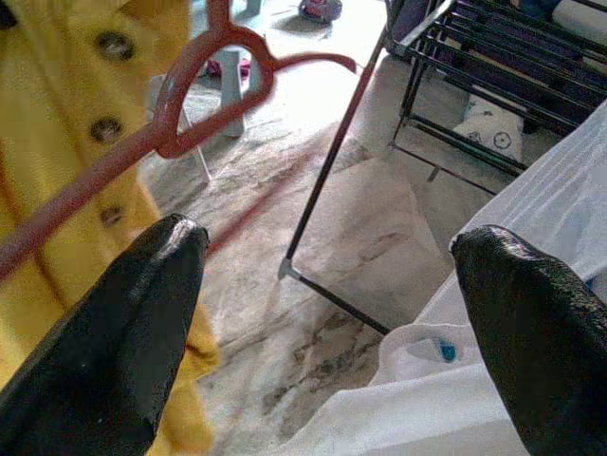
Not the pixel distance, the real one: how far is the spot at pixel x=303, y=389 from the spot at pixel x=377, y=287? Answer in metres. 0.292
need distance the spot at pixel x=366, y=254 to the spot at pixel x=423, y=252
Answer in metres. 0.153
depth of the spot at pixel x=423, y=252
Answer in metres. 0.986
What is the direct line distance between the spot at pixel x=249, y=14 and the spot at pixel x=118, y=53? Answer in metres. 1.096
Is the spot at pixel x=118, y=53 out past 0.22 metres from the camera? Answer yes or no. no
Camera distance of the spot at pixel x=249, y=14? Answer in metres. 1.086
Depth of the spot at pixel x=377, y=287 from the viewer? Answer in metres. 0.910
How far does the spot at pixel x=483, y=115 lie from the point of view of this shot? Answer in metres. 1.219
